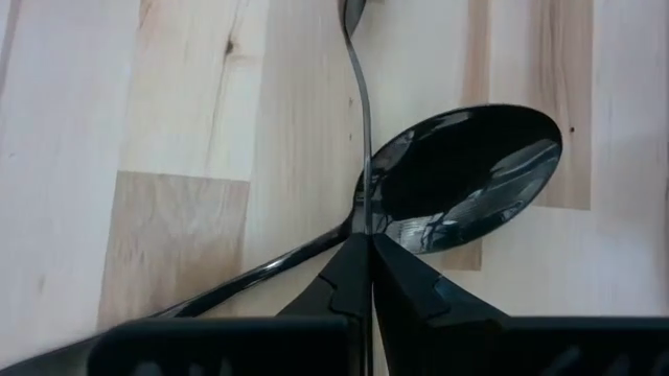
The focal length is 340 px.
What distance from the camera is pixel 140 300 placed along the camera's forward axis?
113 millimetres

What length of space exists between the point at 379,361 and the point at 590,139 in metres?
0.115

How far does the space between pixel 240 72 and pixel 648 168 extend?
0.160 meters

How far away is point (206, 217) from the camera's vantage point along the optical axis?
4.61 inches

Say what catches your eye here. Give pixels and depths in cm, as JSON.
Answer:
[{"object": "thin dark stem", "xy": [360, 85], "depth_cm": 12.5}, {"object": "dark spoon", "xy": [459, 179], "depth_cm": 11.3}, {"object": "handle", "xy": [240, 281], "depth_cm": 11.5}]

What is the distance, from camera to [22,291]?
111 millimetres

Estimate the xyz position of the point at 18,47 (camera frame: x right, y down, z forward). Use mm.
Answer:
(-111, -50, 117)

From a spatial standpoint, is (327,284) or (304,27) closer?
(327,284)

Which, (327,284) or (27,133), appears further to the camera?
(27,133)

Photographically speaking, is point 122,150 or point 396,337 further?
point 122,150

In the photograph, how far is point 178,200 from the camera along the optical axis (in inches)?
4.60

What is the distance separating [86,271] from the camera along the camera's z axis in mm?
113

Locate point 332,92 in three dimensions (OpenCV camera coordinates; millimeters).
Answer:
(-2, -37, 124)

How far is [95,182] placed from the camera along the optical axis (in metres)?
0.115

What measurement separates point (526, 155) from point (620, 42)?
7.2 centimetres

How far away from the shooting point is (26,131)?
0.115 meters

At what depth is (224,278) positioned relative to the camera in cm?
11.6
